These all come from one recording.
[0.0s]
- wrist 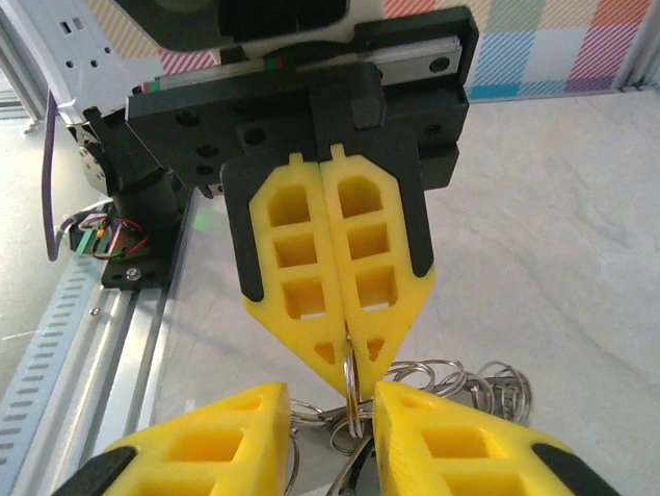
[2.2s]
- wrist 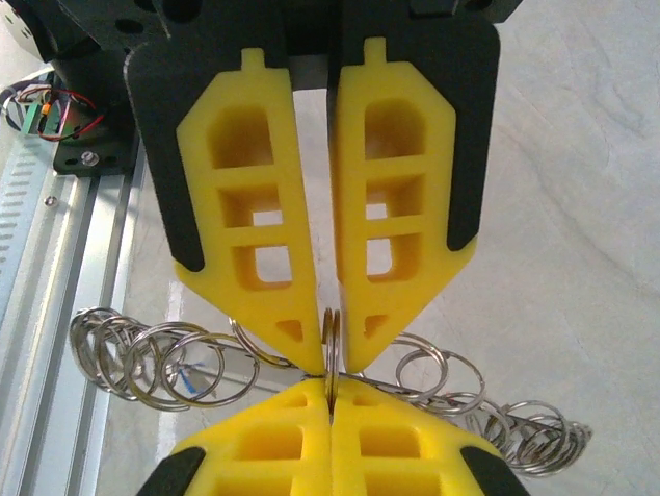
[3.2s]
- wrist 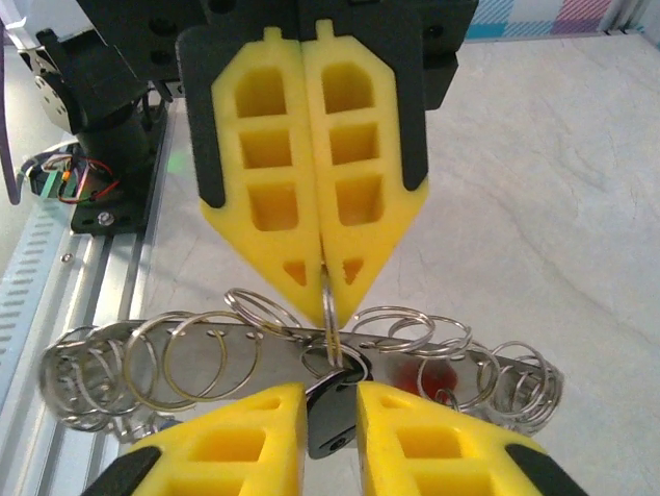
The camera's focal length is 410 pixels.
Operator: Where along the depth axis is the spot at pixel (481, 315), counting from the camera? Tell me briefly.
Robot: 341 millimetres.
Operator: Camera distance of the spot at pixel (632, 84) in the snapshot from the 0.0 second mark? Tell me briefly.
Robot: Looks like 729 millimetres.
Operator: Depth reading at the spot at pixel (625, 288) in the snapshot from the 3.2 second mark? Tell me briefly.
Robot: Depth: 359 millimetres.
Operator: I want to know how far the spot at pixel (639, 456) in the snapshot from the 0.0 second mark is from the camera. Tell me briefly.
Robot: It's about 287 millimetres away.
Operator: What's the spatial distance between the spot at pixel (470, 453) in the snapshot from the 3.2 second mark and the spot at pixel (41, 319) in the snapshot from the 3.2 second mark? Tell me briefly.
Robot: The distance is about 376 millimetres.
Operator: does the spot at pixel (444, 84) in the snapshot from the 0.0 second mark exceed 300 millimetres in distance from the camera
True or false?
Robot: False
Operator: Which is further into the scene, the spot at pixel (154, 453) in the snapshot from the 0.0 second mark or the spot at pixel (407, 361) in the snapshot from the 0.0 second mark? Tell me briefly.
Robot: The spot at pixel (407, 361) in the snapshot from the 0.0 second mark is farther.
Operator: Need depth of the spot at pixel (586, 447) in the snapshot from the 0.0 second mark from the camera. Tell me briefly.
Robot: Around 291 millimetres.
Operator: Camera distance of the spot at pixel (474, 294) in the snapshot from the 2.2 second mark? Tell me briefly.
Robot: Estimated at 311 millimetres.
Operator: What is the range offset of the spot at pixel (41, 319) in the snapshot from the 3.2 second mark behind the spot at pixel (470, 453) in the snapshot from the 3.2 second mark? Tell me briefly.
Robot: About 268 millimetres.
